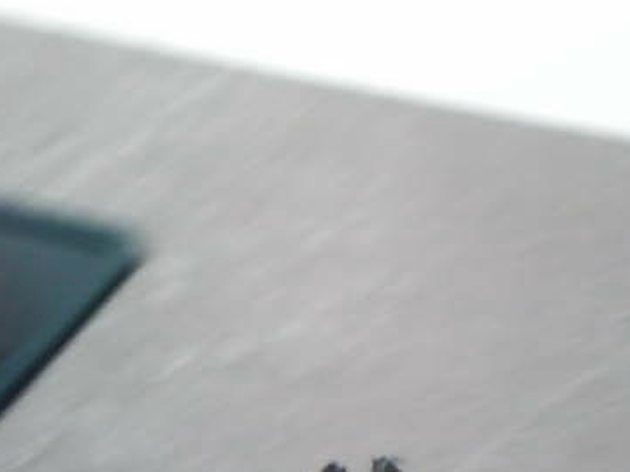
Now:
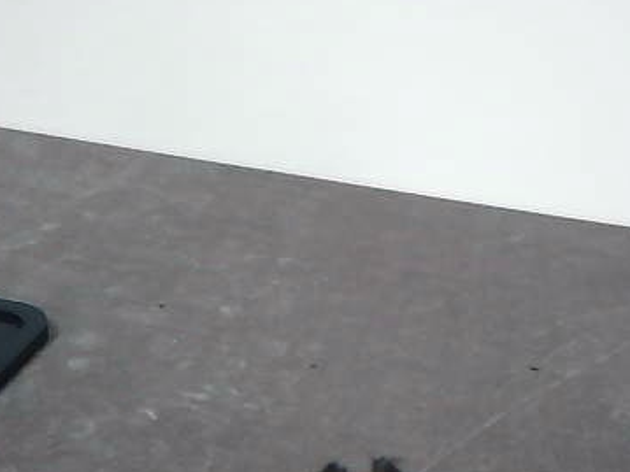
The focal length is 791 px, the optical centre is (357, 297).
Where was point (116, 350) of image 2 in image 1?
[202, 279]
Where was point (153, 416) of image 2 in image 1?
[240, 353]
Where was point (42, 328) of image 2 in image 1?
[130, 255]
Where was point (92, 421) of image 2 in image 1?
[178, 356]
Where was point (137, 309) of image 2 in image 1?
[224, 235]
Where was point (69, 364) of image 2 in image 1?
[156, 292]
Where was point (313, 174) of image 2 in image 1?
[407, 85]
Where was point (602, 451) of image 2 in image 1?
out of view
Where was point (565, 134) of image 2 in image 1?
out of view
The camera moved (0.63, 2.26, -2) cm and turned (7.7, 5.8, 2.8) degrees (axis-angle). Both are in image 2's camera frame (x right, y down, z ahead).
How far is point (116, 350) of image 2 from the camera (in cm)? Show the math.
Same point in image 1: (202, 279)
Lens distortion: small
Without the rotation = (202, 279) rotated by (-7.7, -5.8, -2.8) degrees = (117, 397)
Shift in y = 397 - 350 = 47 px
Pixels from centre = 397 - 297 = 100 px
Depth = (focal length * move down - pixels from centre * move ahead) / shift = (791 * 2.26 - 100 * (-2)) / 47 = (1787.66 - (-200)) / 47 = 1987.66 / 47 = 42.3 cm
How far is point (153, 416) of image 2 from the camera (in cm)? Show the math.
Same point in image 1: (240, 353)
Lens distortion: small
Without the rotation = (240, 353) rotated by (-7.7, -5.8, -2.8) degrees = (159, 472)
Shift in y = 472 - 416 = 56 px
Pixels from centre = 472 - 297 = 175 px
Depth = (focal length * move down - pixels from centre * move ahead) / shift = (791 * 2.26 - 175 * (-2)) / 56 = (1787.66 - (-350)) / 56 = 2137.66 / 56 = 38.2 cm
